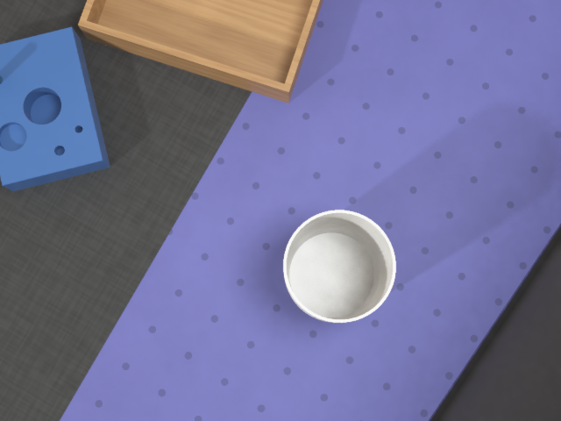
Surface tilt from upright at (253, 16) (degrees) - 90°
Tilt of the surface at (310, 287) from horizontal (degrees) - 0°
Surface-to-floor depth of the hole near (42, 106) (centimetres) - 3 cm
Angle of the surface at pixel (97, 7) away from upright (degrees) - 0°
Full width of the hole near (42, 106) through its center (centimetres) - 4 cm
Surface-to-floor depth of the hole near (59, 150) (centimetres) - 1 cm
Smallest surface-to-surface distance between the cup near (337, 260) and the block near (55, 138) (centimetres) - 21 cm
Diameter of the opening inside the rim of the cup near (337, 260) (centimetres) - 9 cm
